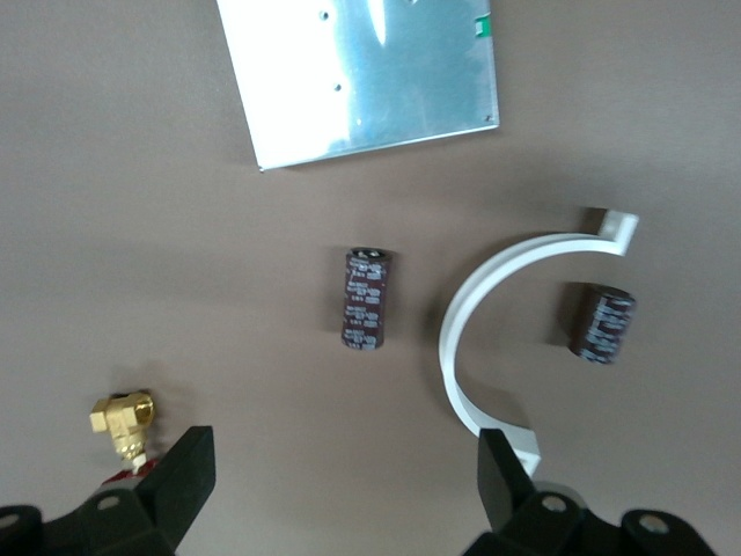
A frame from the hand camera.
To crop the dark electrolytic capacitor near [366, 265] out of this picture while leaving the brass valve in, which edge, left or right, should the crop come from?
Right.
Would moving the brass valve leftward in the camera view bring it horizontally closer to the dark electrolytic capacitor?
No.
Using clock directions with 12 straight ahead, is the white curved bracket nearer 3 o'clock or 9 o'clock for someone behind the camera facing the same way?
3 o'clock.
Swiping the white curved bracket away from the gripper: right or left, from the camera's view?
Right.
